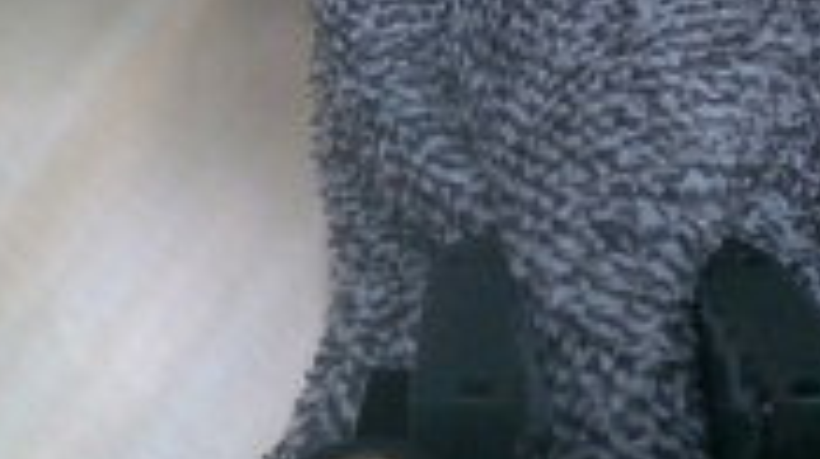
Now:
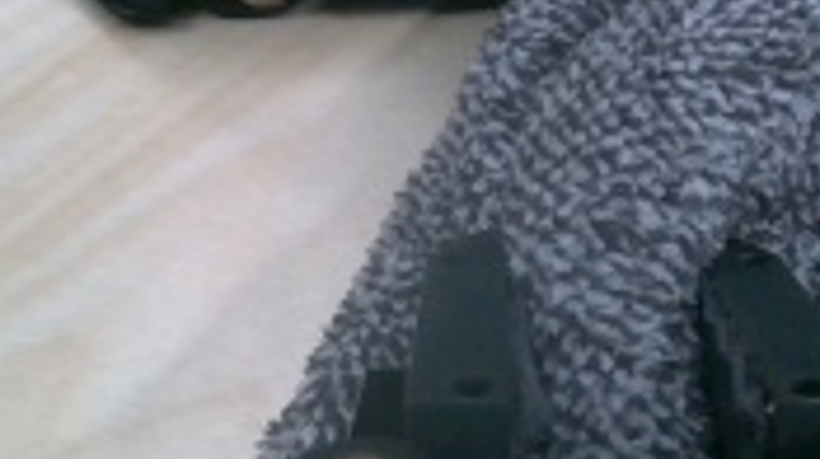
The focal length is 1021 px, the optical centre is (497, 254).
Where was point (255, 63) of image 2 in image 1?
out of view
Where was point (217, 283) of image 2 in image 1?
out of view
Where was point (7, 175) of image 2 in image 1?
out of view
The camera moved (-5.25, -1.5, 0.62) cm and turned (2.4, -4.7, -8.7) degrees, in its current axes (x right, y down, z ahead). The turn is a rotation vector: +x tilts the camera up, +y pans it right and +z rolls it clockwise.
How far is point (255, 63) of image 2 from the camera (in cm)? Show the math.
Same point in image 1: out of view, so can't triangulate
Depth by eye ≈ 14.8 cm
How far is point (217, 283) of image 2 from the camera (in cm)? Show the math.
Same point in image 1: out of view, so can't triangulate
Depth by eye ≈ 13.2 cm
